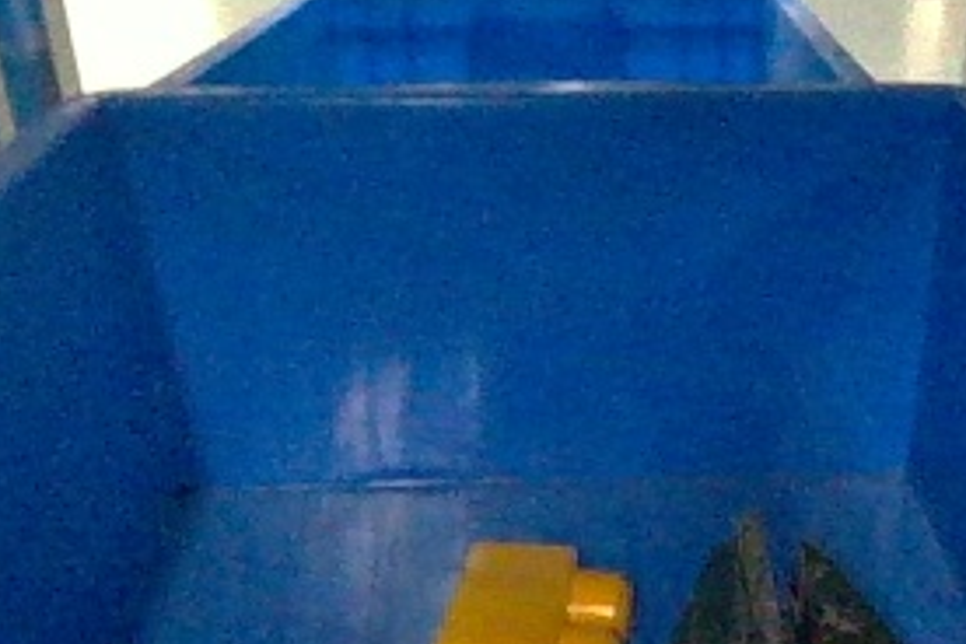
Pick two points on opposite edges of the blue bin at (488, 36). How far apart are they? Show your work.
Real size ≈ 32.9 cm
Edges: (228, 40), (827, 32)
Size in pixels = sqrt((827 - 228)^2 + (40 - 32)^2) = 599 px
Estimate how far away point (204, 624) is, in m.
0.51
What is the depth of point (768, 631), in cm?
9.7
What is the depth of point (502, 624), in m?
0.46
